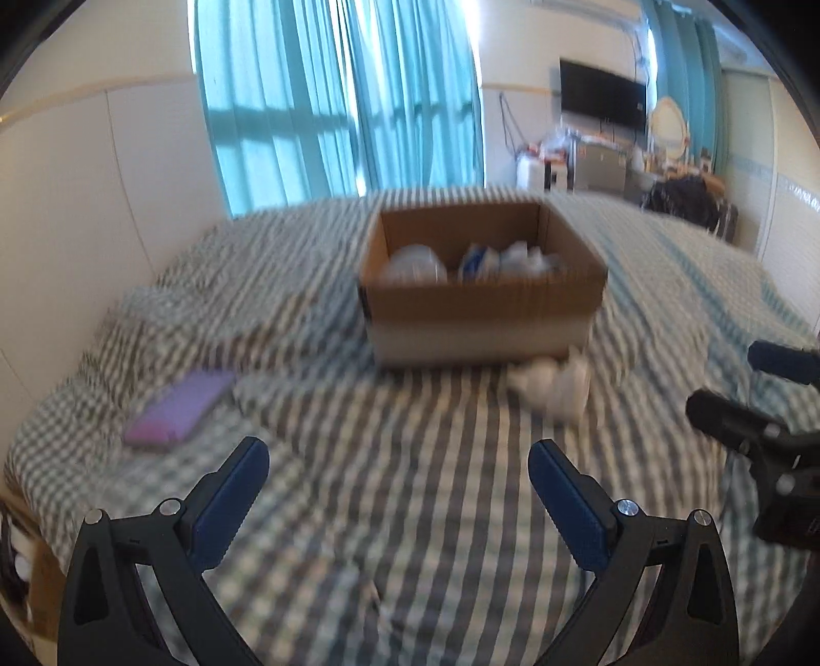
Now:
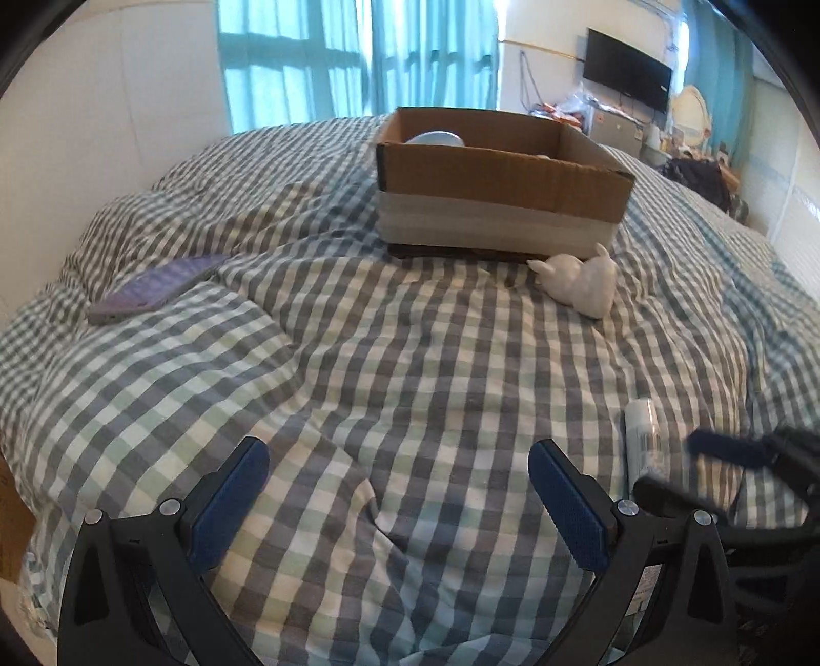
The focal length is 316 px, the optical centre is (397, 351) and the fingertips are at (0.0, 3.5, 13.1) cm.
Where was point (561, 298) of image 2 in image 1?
[537, 404]
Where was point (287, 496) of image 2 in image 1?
[314, 602]
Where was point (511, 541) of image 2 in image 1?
[481, 622]
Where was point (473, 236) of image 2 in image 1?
[455, 352]
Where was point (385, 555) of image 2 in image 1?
[387, 633]
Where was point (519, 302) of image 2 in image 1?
[496, 419]
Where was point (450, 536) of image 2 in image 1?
[435, 619]
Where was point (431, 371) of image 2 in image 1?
[419, 494]
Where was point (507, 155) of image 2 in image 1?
[478, 287]
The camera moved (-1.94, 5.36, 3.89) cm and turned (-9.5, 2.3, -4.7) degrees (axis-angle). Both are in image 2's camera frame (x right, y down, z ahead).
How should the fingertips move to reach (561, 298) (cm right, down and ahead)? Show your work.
In image 1: (537, 404)
Lens distortion: too large to triangulate
Depth ≈ 20.7 cm
Right of the camera ≈ 12.0 cm
Down from the camera ≈ -3.8 cm
From the fingertips = (right, down, depth) − fingertips = (12.0, -3.8, 20.7) − (0.0, 3.5, 13.1) = (12.0, -7.3, 7.6) cm
Would closing now pinch that exact spot? no
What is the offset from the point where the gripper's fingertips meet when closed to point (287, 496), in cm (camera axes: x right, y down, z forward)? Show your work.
In image 1: (314, 602)
Lens distortion: too large to triangulate
Depth ≈ 11.1 cm
Right of the camera ≈ -4.4 cm
Down from the camera ≈ 5.8 cm
From the fingertips = (right, down, depth) − fingertips = (-4.4, 5.8, 11.1) − (0.0, 3.5, 13.1) = (-4.4, 2.3, -2.0) cm
Would closing now pinch that exact spot? maybe
